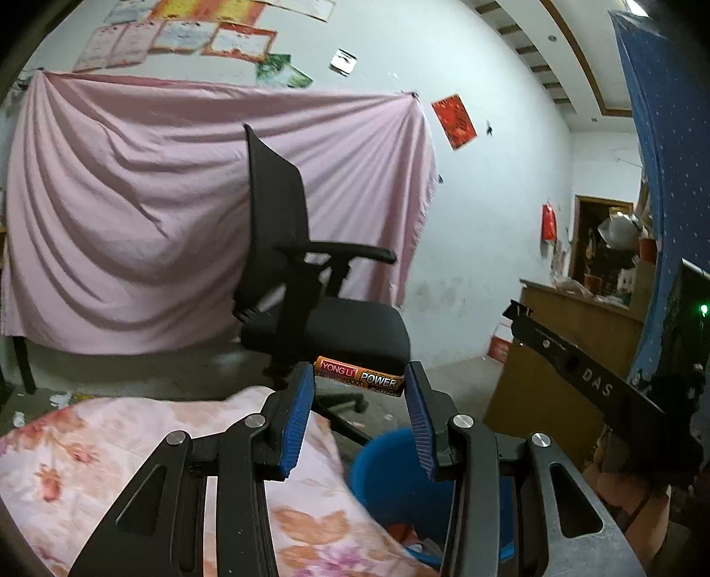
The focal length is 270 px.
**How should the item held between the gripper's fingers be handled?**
Grip gently, without crushing or puncturing it.

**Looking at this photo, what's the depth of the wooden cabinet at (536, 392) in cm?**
62.7

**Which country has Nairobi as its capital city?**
Nairobi is the capital city of Kenya.

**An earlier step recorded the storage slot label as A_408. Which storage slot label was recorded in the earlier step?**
A_408

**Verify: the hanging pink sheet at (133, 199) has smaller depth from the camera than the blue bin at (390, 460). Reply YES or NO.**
NO

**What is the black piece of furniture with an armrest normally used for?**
It is normally used for sitting, for example while working at a desk.

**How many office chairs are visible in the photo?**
There is one office chair visible.

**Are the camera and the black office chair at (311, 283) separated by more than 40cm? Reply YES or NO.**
YES

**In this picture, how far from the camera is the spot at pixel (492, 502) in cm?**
4.5

